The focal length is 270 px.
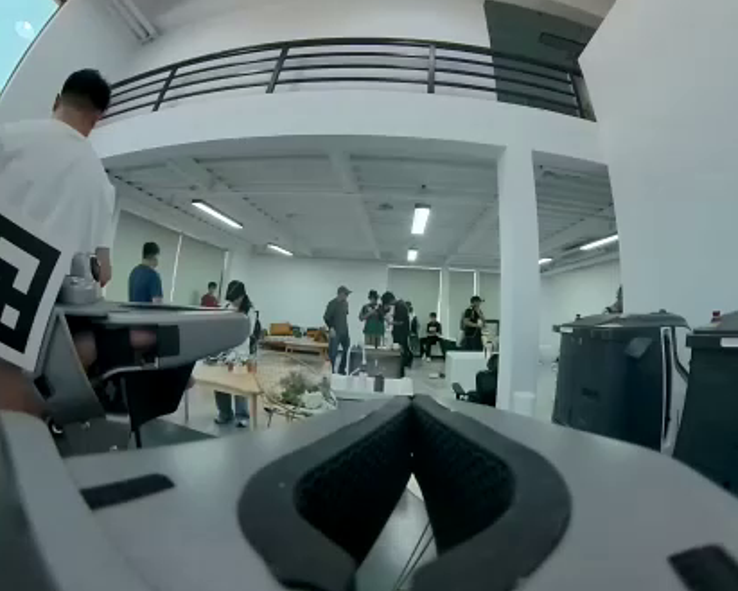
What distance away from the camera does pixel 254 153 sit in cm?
270.6

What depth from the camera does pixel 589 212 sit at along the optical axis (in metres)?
3.151

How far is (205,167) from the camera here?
3123 mm

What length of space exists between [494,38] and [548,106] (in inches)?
105.74

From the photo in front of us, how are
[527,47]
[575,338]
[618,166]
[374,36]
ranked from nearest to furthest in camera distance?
[575,338], [618,166], [374,36], [527,47]

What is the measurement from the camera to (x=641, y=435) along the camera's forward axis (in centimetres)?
82.5

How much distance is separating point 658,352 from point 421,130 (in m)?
2.082

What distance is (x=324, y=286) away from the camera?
603.4 centimetres

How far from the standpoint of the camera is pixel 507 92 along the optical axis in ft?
6.260

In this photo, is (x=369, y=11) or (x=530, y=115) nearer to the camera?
(x=530, y=115)

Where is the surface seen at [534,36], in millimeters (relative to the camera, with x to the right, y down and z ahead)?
(2675, -4380, 2832)

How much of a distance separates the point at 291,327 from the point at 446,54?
18.712ft

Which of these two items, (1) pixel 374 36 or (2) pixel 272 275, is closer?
(1) pixel 374 36

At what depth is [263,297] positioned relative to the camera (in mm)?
6171

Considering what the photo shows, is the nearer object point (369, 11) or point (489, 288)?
point (369, 11)

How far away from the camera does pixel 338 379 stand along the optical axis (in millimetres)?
1948

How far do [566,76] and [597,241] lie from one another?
2911 millimetres

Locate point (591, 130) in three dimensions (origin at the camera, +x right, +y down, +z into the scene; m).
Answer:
(1.938, -1.434, 1.629)

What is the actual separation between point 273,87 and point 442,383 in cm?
521.3

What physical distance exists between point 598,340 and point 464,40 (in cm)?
323.9

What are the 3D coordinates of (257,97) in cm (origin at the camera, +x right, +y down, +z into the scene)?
(-106.2, -171.6, 201.7)

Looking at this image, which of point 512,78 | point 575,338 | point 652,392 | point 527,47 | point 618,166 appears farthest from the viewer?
point 527,47

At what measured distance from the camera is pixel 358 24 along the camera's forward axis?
2204mm
